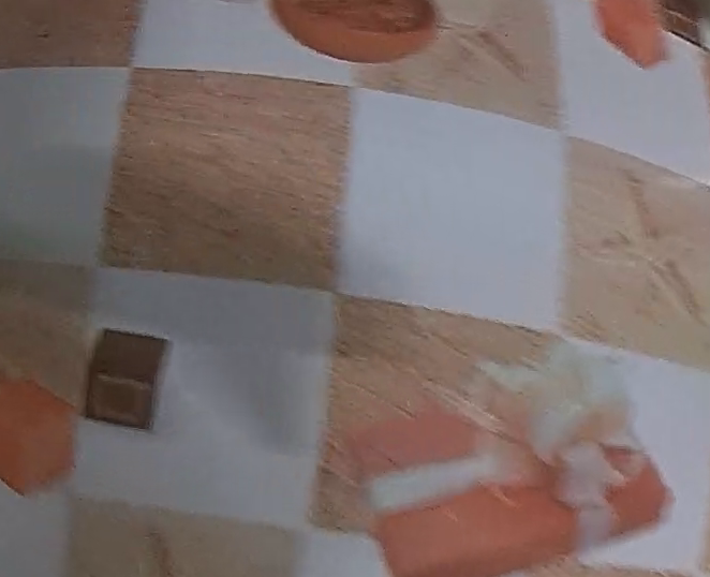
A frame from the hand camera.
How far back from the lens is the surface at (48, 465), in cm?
17.2 cm, roughly.

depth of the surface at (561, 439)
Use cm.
Estimated at 19.9 cm.

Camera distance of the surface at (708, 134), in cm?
It's 23.4 cm away.

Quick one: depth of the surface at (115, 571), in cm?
I'd say 16.9 cm.

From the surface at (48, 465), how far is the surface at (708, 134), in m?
They're about 0.267 m apart.

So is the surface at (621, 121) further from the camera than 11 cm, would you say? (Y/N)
Y

